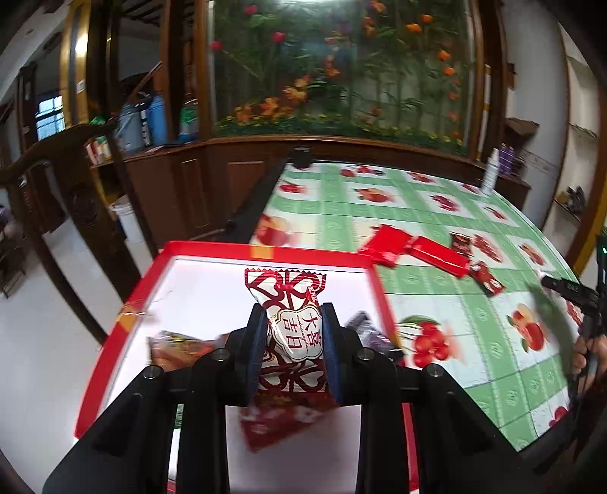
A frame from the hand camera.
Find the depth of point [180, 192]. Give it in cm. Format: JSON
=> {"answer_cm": 132.8}
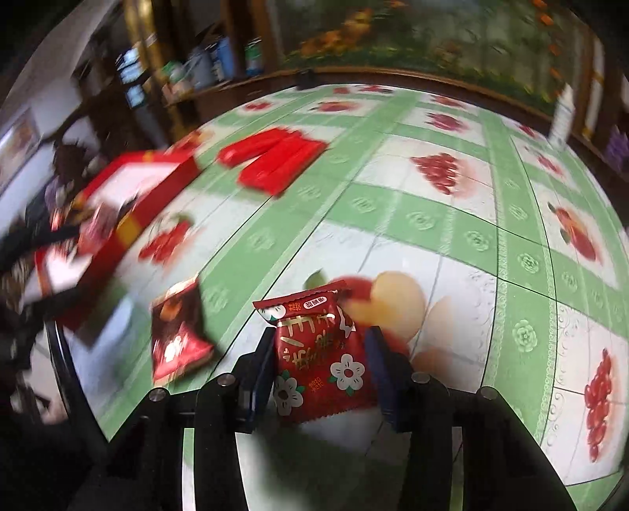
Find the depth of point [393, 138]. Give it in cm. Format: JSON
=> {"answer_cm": 27.0}
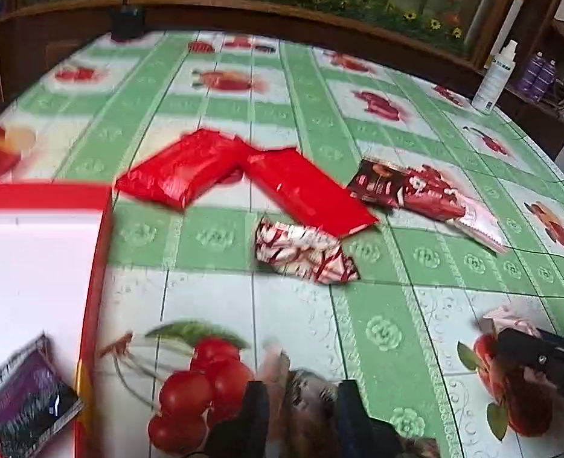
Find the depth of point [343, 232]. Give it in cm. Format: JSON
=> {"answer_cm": 24.2}
